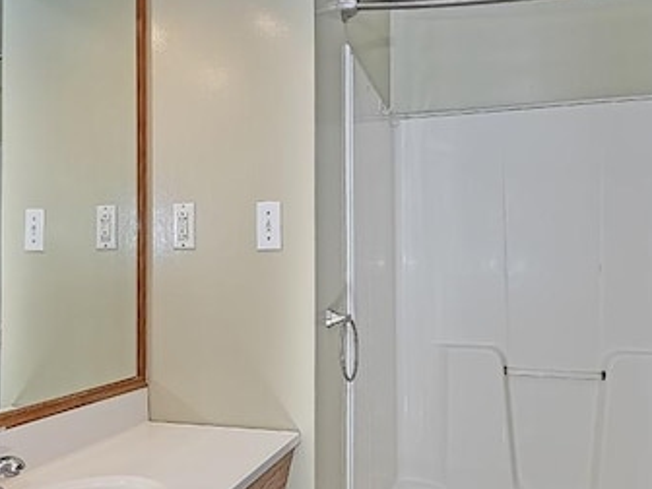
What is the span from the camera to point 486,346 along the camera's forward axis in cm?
256

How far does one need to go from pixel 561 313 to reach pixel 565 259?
8.5 inches

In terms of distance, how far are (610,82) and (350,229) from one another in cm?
133

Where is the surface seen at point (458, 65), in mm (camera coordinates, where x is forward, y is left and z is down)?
(2668, -541, -717)

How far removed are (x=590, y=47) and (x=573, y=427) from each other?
58.3 inches

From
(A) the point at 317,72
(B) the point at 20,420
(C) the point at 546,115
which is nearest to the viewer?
(B) the point at 20,420

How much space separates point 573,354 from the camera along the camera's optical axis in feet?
8.09

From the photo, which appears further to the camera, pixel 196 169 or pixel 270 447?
pixel 196 169

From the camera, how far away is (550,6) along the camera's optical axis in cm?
254

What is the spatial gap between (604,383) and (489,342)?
46cm

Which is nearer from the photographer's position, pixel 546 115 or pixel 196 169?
pixel 196 169

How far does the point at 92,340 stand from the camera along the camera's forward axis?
4.97 ft

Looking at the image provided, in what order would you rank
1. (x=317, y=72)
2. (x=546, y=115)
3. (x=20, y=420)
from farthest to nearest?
1. (x=546, y=115)
2. (x=317, y=72)
3. (x=20, y=420)

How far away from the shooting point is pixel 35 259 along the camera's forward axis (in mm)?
1441

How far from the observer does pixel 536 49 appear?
8.50 ft

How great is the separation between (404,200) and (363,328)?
0.81m

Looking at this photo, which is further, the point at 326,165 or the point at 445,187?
the point at 445,187

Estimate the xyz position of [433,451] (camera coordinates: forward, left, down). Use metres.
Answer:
(2.54, -0.45, 0.87)

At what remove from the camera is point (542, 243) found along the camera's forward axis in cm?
254

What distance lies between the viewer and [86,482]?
114cm

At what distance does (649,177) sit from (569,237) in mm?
355

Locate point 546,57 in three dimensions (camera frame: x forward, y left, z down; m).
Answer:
(2.58, -0.87, -0.72)

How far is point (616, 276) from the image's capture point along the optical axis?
2443 mm
